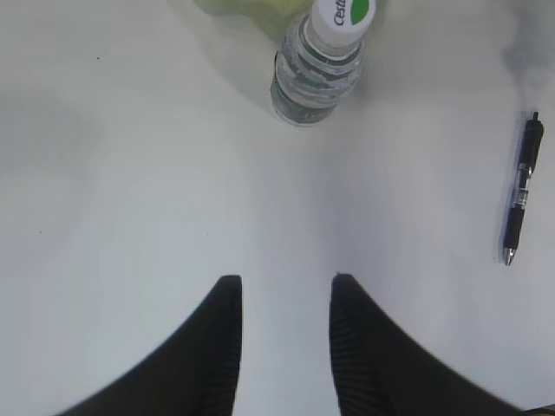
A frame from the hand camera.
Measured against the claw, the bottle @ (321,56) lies right.
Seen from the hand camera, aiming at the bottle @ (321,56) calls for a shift up.
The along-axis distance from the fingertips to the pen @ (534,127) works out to 30.3 centimeters.
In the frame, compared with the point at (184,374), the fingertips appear higher.
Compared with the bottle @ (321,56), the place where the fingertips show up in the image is lower.
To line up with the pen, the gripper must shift right.
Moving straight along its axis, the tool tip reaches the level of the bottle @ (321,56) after 16.9 centimeters.
